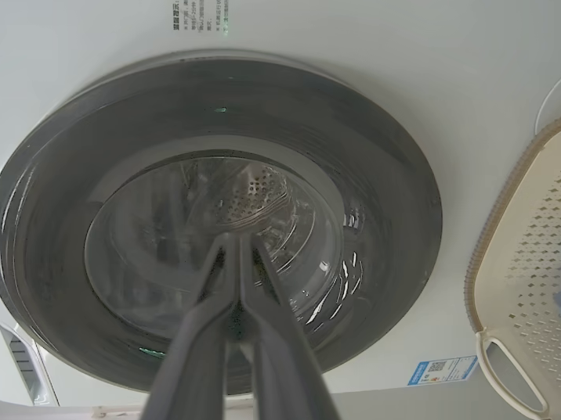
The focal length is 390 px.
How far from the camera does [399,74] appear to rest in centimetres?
37.4

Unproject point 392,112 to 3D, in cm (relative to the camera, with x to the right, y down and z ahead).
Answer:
(10.6, -9.5, 39.3)

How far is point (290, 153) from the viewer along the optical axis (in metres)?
0.36

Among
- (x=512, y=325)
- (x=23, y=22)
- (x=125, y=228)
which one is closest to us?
(x=23, y=22)

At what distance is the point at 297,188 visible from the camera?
1.479 feet

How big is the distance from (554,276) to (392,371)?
267 millimetres

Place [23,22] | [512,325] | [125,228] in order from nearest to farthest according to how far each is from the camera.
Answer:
[23,22] → [125,228] → [512,325]

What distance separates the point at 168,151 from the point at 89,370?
328 millimetres

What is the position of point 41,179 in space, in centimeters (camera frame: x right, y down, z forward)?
(-20.6, -2.7, 30.7)

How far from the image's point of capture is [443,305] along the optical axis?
57.0 cm

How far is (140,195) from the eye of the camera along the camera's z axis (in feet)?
1.32

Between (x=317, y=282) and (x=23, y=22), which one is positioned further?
(x=317, y=282)

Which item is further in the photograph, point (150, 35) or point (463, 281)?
point (463, 281)

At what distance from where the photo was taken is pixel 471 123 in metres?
0.42

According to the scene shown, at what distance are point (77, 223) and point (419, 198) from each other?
1.115 feet

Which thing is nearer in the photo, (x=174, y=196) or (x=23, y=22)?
(x=23, y=22)

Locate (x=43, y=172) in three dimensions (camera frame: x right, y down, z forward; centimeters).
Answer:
(-20.1, -3.2, 30.2)

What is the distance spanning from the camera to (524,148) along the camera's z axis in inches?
17.66

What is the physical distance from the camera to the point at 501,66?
391 mm

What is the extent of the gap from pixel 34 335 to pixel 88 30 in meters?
0.34

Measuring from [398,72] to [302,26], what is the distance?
4.01 inches

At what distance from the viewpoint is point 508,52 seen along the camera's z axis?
385 mm

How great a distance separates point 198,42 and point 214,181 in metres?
0.16
